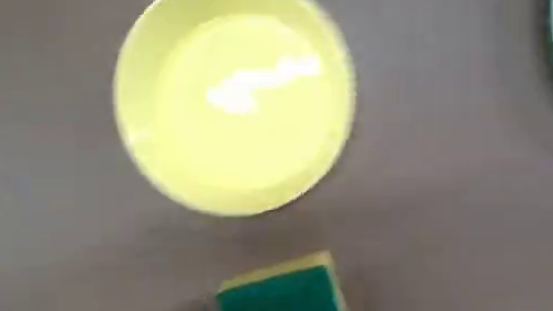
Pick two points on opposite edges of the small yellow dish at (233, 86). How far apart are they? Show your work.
Actual size: about 12.1 cm
Opposite edges: (113, 92), (354, 92)
Size in the image = 354 - 113 = 241 px
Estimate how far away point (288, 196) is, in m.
0.22
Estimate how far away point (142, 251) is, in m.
0.27
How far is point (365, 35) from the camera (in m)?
0.25
